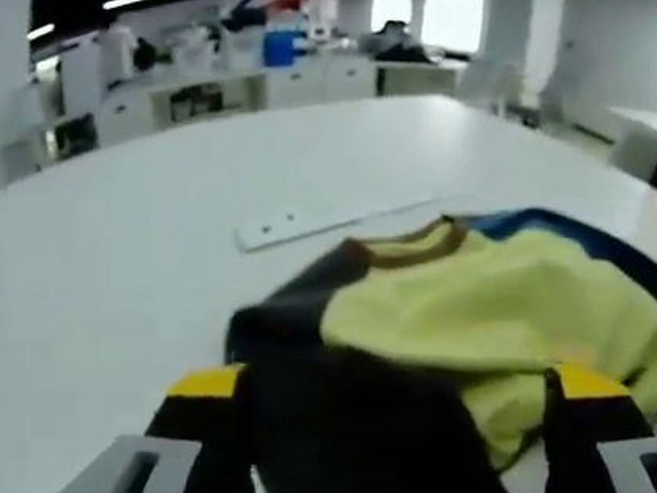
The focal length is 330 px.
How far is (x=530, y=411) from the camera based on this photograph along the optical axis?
135mm

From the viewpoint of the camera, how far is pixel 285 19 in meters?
4.91

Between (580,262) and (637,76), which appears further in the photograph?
(637,76)

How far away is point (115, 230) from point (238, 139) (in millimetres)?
336

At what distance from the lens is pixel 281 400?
0.17m

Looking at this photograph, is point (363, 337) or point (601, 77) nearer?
point (363, 337)

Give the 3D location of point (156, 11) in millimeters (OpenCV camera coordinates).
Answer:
(-3438, -4108, 4430)

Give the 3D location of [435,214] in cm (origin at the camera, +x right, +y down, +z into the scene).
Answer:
(12.1, -3.6, 36.7)

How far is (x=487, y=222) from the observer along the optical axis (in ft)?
1.08

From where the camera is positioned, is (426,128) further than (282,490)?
Yes

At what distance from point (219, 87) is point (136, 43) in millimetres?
2570

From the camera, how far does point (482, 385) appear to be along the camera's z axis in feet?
0.52

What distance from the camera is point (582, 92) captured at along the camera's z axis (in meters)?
3.12

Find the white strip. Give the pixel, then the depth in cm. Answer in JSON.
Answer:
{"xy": [306, 221], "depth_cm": 36.5}

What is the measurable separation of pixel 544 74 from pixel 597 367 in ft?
14.72

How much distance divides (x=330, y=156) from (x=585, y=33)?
475.7 centimetres

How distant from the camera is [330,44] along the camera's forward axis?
4575 mm

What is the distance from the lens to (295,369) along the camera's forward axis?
7.12 inches
